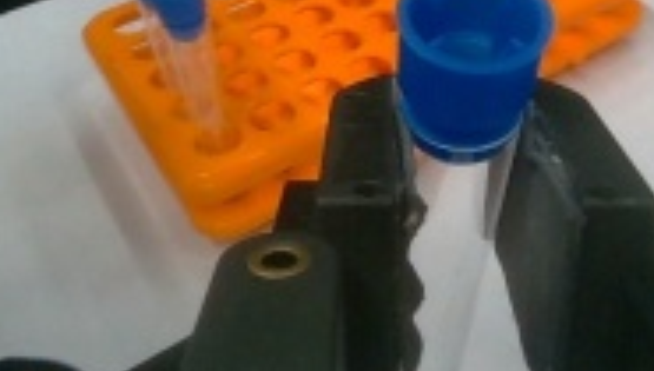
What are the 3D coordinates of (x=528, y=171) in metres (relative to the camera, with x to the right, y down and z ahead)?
(0.022, -0.002, 0.084)

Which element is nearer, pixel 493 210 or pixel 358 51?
pixel 493 210

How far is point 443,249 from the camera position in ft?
0.289

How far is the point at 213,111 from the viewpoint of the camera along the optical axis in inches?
10.81

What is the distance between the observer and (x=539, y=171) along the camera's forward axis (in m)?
0.081

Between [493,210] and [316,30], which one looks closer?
[493,210]

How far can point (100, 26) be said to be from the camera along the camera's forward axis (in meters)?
0.340

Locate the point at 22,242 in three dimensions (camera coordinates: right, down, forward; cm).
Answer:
(-12.4, 2.2, 32.7)

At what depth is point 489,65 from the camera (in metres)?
0.064

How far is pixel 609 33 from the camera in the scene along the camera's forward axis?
351 mm

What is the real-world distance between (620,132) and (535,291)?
274 millimetres

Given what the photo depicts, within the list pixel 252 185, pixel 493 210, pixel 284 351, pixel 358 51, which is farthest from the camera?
pixel 358 51

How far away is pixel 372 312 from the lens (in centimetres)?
7.8

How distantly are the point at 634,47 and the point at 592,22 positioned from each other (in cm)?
3.4

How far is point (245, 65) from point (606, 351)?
0.828 feet

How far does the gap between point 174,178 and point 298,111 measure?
0.052 meters

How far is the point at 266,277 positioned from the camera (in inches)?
2.71

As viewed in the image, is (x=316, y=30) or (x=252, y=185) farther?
(x=316, y=30)

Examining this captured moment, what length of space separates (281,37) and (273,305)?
275 millimetres

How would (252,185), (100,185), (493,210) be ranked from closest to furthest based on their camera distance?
(493,210) < (252,185) < (100,185)

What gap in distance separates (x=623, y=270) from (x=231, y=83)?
251 millimetres

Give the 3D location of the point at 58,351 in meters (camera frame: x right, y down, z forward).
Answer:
(-0.096, 0.059, 0.291)

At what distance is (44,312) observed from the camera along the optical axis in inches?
11.92
